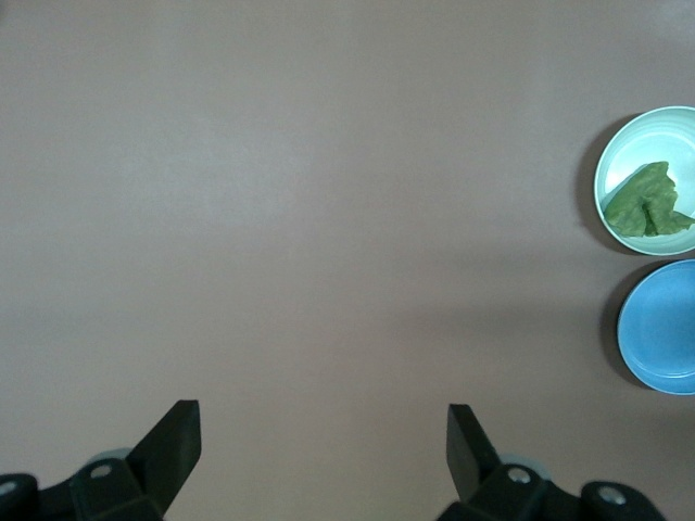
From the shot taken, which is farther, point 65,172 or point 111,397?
point 111,397

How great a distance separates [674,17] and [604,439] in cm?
60.3

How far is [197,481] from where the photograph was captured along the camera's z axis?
2.141ft

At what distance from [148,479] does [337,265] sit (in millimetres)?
500

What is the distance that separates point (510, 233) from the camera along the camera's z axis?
1.971 feet

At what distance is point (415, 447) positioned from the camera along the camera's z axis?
0.64 meters

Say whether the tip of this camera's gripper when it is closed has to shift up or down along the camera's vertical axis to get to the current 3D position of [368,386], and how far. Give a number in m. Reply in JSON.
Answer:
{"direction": "down", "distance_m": 0.120}

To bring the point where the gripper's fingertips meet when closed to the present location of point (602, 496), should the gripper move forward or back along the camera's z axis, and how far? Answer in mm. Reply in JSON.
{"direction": "back", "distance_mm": 70}

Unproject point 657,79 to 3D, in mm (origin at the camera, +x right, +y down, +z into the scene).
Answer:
(420, -254, 572)

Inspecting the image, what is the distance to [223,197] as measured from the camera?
1.965 ft

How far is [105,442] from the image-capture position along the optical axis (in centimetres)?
64.7

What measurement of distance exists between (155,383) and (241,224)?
0.28m

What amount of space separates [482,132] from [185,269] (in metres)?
0.47

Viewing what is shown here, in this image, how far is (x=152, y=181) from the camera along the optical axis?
0.60 m

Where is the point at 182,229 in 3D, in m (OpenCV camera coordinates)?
(-0.242, -0.051, 0.605)

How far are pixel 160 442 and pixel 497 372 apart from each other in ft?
1.92

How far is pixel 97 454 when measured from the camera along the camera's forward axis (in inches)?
25.57

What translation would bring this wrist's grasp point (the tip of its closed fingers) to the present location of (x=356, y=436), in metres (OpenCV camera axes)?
(0.019, 0.200, 0.476)

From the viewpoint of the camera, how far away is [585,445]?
2.092ft

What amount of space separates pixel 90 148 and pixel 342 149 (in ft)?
1.17

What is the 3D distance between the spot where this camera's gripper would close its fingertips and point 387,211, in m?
0.46

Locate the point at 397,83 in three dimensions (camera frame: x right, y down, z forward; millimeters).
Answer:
(65, -251, 577)

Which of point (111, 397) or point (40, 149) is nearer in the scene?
point (40, 149)

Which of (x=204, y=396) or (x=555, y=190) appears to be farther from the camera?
(x=204, y=396)

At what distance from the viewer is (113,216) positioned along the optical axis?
0.60 metres
